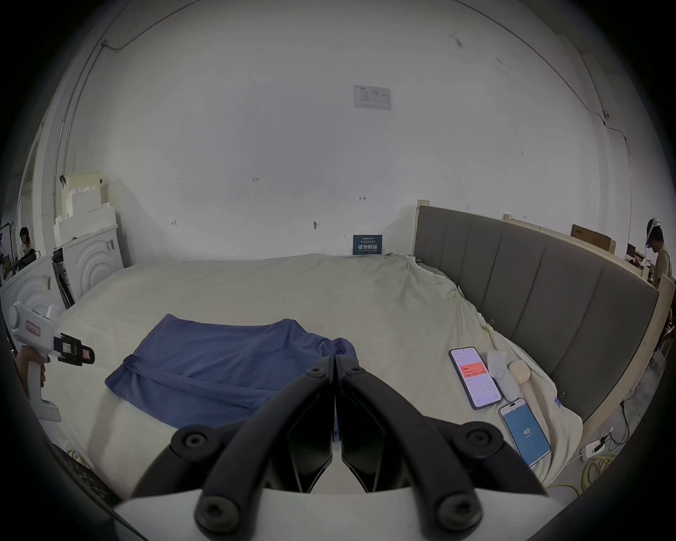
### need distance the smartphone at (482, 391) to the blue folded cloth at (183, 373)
About 64.6 cm

